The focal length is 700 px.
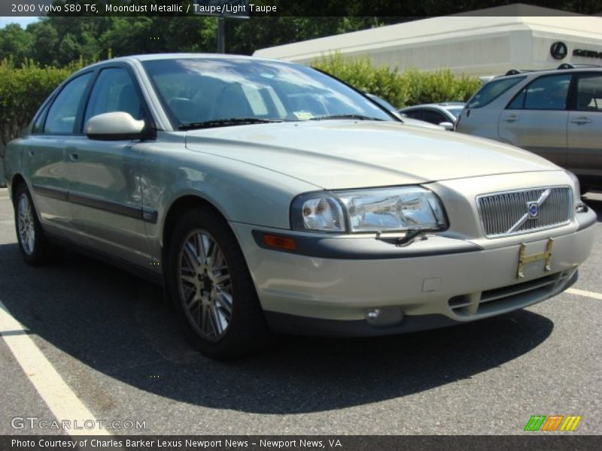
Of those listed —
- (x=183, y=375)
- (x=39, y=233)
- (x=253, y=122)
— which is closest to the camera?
(x=183, y=375)

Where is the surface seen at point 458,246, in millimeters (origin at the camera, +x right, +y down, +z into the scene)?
(681, 93, 3020)

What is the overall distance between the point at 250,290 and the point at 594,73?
21.4 ft

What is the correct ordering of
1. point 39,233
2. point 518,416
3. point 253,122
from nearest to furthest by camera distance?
point 518,416 < point 253,122 < point 39,233

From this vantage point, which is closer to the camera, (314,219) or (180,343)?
(314,219)

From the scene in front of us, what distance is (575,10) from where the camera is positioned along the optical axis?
50094 mm

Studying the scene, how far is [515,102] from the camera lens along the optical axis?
891 cm

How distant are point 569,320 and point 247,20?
209 ft

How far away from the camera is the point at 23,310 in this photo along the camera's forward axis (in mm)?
4680

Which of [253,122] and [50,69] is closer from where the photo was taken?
[253,122]

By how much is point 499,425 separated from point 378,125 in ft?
6.74

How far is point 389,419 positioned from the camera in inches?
112

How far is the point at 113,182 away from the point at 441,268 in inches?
88.0

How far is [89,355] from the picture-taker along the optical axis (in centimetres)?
375

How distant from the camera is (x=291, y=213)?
119 inches

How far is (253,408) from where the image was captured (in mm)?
3008

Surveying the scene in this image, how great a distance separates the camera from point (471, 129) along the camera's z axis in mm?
9359

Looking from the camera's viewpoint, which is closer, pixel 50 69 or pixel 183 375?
pixel 183 375

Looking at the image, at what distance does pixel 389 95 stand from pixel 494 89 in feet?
45.2

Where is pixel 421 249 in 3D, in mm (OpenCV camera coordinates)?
(507, 103, 2953)

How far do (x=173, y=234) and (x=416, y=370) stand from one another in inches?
56.7

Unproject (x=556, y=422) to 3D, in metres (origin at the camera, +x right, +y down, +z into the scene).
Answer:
(1.02, 0.79, 2.79)

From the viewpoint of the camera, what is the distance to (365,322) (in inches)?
120
